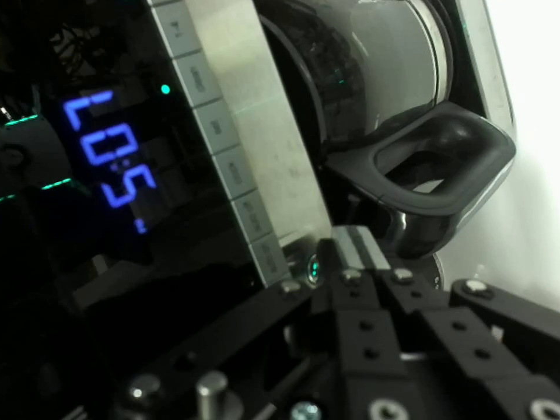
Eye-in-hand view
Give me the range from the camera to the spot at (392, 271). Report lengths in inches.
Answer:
I'd estimate 5.3 in.
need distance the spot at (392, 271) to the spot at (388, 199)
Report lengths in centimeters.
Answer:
Best guess: 7.5 cm.
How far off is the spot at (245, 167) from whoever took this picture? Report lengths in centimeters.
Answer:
I'd estimate 15.0 cm.
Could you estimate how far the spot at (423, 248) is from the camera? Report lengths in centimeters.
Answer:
It's roughly 21.0 cm from the lens.
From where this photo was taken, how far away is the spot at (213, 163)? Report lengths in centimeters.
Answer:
Maybe 14.5 cm.
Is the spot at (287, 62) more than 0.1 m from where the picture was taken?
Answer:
Yes
